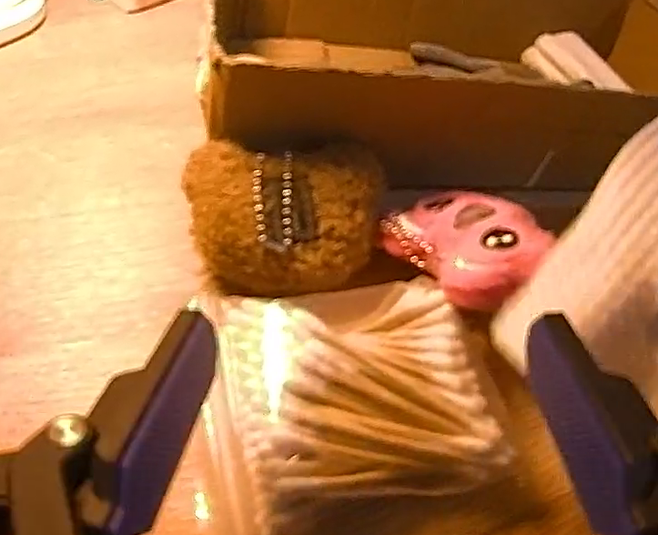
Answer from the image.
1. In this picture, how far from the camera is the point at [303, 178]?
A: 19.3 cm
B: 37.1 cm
A
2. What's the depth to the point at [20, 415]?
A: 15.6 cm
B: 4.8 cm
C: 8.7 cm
A
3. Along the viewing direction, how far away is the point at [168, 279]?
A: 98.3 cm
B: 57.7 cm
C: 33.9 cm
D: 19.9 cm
D
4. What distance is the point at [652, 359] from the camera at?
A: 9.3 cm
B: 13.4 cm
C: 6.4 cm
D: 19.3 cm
B
